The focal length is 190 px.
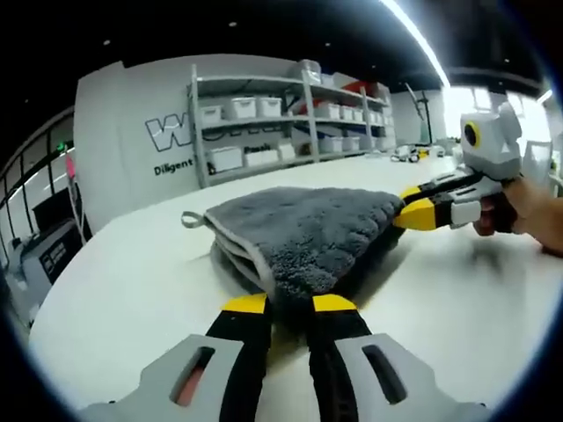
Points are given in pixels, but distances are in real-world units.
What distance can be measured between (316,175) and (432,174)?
1.538 ft

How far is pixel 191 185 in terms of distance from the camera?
2.228 meters

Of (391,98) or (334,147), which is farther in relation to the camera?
(391,98)

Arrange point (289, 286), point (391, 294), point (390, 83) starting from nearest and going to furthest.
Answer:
point (289, 286) < point (391, 294) < point (390, 83)

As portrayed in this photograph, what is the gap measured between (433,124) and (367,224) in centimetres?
606.7

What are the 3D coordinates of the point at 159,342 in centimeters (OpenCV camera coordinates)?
(-10.3, 10.9, 9.8)

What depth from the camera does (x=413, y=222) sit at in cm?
14.1

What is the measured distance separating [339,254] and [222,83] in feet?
7.638

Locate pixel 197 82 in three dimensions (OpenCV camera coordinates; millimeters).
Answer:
(-921, -1353, 1476)

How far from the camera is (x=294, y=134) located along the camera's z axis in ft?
9.649

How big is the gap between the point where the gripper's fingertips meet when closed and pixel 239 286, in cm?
6.7

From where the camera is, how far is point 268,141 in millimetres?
2741

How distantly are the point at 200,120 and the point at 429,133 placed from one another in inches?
100.14

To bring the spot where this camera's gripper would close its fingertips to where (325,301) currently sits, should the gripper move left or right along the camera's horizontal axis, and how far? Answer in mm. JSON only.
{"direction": "right", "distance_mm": 24}

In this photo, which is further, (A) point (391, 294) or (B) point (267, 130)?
(B) point (267, 130)

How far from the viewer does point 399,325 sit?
95mm

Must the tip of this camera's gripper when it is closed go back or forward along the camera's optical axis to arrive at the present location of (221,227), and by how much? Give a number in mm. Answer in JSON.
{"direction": "forward", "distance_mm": 49}

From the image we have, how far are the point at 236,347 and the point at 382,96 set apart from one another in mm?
5755

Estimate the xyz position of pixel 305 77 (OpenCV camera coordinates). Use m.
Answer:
(0.292, -1.827, 2.102)

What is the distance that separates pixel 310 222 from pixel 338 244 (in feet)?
0.091

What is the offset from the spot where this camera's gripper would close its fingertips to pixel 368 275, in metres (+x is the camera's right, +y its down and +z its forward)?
(0.082, 0.011, 0.032)

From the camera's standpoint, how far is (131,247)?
28.2 centimetres

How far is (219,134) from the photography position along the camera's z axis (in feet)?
7.560

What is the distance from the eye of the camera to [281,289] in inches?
3.64

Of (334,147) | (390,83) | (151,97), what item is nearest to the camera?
(151,97)

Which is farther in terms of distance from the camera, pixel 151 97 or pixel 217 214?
pixel 151 97

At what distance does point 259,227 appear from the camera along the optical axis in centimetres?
14.8
